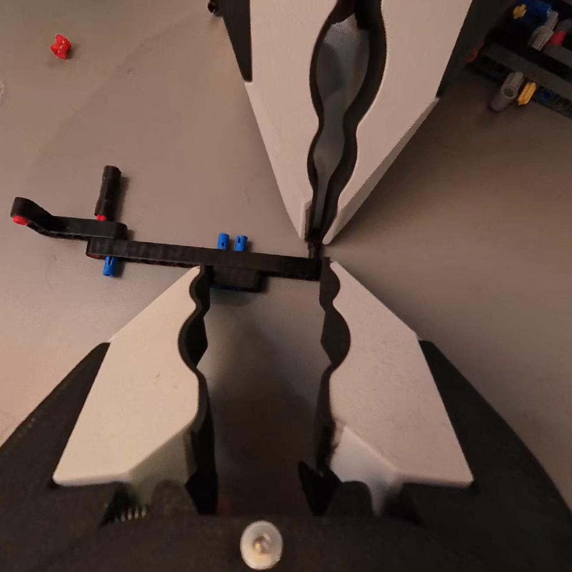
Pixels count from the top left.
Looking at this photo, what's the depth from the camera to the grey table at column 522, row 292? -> about 154 mm
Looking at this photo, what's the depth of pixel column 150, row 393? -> about 74 mm
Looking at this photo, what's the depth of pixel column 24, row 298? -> about 148 mm
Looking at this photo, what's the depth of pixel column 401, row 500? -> about 61 mm
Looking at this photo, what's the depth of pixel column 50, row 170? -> about 165 mm
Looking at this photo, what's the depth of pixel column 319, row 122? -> about 118 mm
